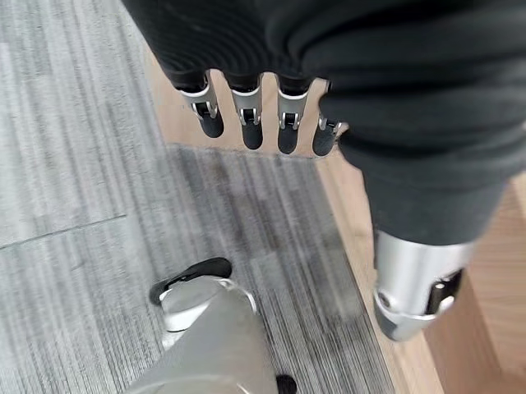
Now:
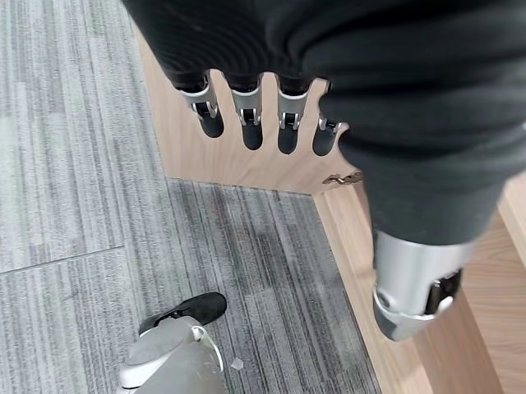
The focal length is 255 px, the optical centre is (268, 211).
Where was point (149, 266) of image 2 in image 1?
[154, 234]
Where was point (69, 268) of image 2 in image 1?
[74, 237]
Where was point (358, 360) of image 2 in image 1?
[357, 315]
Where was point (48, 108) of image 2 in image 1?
[35, 71]
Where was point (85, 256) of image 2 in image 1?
[89, 226]
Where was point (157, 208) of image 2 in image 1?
[157, 176]
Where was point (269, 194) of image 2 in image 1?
[271, 158]
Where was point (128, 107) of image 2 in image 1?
[118, 68]
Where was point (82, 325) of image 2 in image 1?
[93, 292]
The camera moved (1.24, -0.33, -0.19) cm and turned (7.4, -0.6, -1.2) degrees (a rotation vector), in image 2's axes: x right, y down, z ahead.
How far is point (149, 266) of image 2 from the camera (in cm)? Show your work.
In image 1: (154, 234)
Lens distortion: small
With the camera's turn undone = (154, 234) rotated by (-7.4, 0.6, 1.2) degrees = (154, 265)
Shift in x = 154 - 149 = 5 px, too small to triangulate
Depth ≈ 57.6 cm
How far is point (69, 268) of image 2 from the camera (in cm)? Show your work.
In image 1: (74, 237)
Lens distortion: small
With the camera's turn undone = (74, 237) rotated by (-7.4, 0.6, 1.2) degrees = (73, 266)
Shift in x = 73 - 69 = 4 px, too small to triangulate
Depth ≈ 52.9 cm
